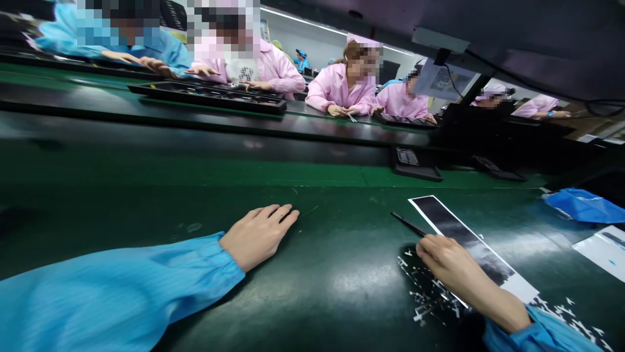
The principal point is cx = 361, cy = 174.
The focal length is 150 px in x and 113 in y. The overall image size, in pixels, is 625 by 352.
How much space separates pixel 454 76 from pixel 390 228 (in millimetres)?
969

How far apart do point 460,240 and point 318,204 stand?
28.6 cm

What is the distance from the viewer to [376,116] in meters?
0.961

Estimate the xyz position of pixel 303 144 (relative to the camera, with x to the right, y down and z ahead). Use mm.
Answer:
(-459, -318, 1217)

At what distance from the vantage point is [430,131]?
101.3cm

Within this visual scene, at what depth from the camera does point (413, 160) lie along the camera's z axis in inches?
21.43

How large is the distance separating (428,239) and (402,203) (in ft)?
0.407

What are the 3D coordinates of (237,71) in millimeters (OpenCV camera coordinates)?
(-710, -787, 872)

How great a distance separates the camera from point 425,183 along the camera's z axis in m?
0.444

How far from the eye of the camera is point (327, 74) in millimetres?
901

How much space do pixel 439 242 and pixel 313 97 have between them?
43.02 inches

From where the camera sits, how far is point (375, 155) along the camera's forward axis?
4.610ft

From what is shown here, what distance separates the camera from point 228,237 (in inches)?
7.07

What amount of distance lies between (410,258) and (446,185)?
30.8 cm

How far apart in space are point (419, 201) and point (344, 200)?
0.180 meters

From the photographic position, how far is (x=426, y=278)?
21.8 cm

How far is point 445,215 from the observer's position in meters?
0.342

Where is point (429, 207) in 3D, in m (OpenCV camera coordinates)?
(0.157, 0.101, 0.351)
